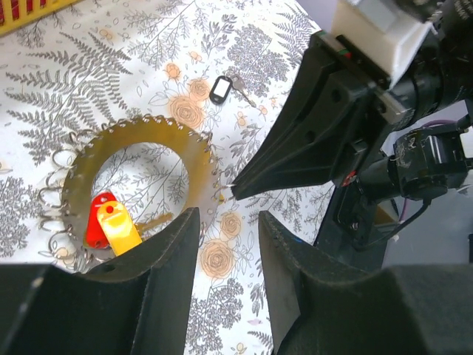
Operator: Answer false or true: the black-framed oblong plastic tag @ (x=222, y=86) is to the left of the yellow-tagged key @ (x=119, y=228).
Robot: false
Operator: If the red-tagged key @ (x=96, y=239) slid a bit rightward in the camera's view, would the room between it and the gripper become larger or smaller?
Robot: smaller
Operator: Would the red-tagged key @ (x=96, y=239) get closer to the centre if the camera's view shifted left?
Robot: yes
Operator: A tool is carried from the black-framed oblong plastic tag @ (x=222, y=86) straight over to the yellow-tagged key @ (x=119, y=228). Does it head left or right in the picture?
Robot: left
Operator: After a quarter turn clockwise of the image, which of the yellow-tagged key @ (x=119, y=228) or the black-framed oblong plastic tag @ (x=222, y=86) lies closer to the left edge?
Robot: the yellow-tagged key
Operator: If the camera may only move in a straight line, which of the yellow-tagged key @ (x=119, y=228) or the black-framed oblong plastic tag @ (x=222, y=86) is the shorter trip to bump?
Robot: the yellow-tagged key
